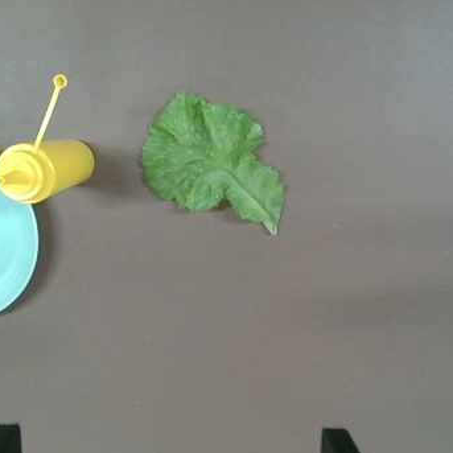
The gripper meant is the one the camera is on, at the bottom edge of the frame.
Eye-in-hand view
Homework: given the wrist camera view, must the robot's hand move up or down to point directly at the leaf located at column 201, row 164?
1. up 2. down
-> 1
How far should the hand move laterally to line up with the leaf located at column 201, row 164?
-> right: 6 mm
Approach-axis distance from fingertips to the leaf located at column 201, row 164, please.
1. 755 mm 2. 1504 mm 3. 2995 mm 4. 379 mm
-> 4
